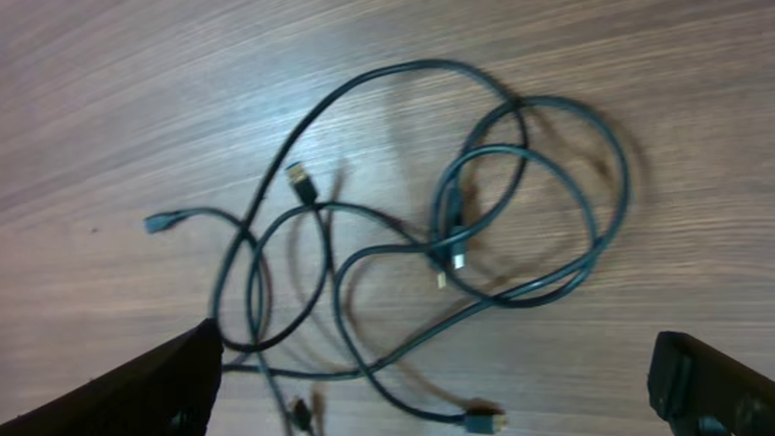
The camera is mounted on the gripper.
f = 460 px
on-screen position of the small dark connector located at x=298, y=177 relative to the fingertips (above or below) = above
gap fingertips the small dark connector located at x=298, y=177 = 288 millimetres
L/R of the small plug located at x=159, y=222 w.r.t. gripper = left
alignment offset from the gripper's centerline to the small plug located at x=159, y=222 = 258 millimetres left, then 130 millimetres down
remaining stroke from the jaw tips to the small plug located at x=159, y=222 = 287 millimetres
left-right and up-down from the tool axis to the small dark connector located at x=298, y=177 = 114 millimetres left, then 71 millimetres down
